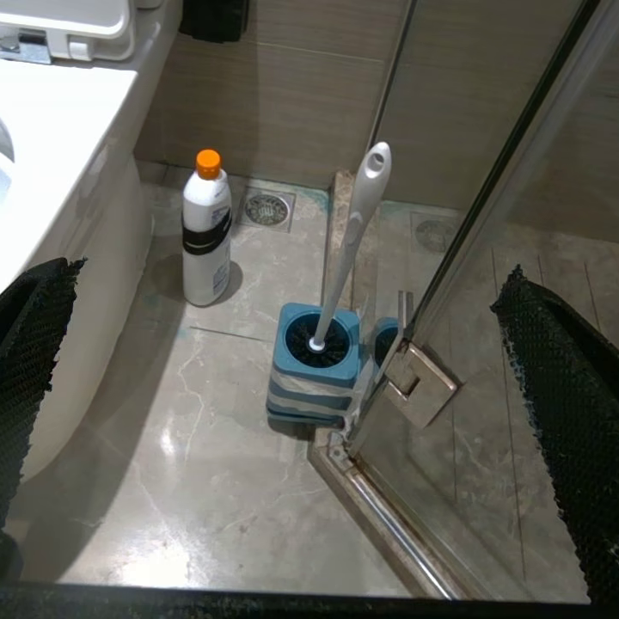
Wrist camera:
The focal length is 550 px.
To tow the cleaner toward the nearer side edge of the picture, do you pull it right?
No.
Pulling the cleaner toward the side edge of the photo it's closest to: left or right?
Left.
